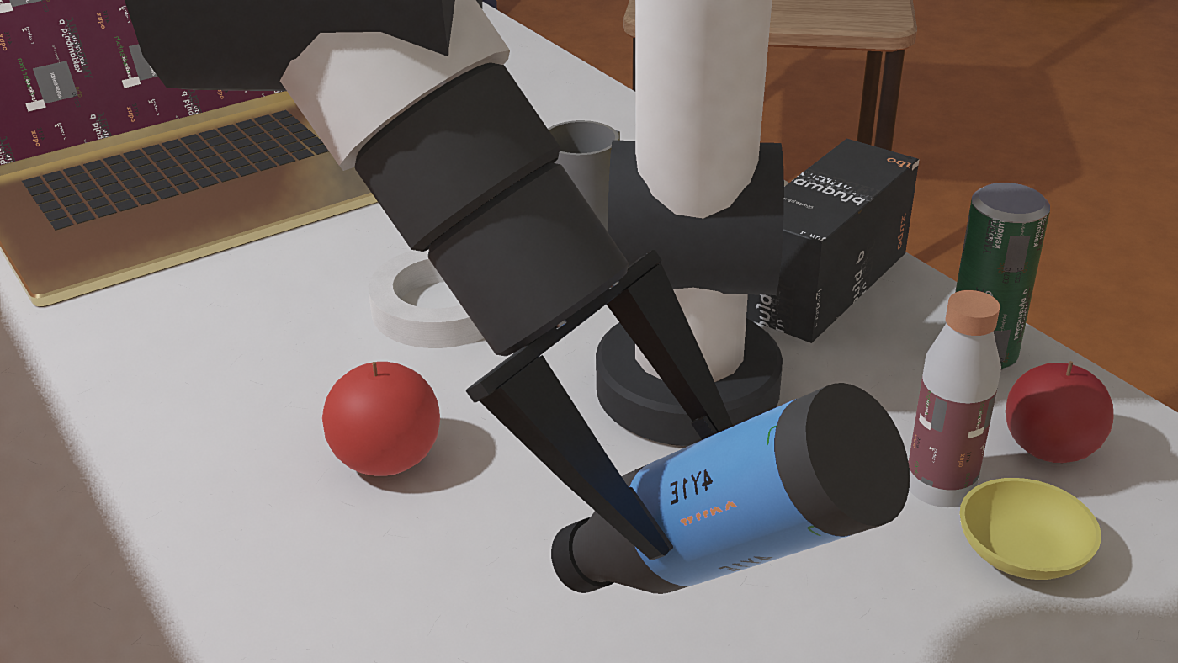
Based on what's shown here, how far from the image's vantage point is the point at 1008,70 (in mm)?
2922

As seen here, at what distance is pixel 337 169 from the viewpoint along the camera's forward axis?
121.7 cm

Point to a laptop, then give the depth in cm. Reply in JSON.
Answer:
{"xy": [139, 157], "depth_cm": 124.3}

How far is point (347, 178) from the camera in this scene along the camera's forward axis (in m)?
1.201

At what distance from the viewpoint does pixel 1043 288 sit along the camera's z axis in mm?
2178

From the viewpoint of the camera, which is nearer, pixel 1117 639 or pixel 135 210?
pixel 1117 639

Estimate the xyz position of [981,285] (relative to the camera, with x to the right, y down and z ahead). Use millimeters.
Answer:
(278, -33, 921)

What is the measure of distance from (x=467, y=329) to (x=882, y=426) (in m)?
0.573

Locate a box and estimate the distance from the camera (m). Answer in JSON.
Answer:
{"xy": [838, 236], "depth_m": 0.965}

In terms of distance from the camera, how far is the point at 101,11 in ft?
4.075

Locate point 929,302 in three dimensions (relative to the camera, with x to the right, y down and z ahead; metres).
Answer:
(0.273, -0.023, 1.040)

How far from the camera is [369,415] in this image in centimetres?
83.0

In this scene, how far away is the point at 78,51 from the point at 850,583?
2.921 feet

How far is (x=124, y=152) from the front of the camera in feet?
4.107

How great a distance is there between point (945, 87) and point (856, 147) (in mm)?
1906

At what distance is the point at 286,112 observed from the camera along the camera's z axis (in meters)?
1.320

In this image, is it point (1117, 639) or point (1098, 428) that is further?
point (1098, 428)

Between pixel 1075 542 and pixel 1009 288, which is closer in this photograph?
pixel 1075 542

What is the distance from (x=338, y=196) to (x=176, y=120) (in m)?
0.236
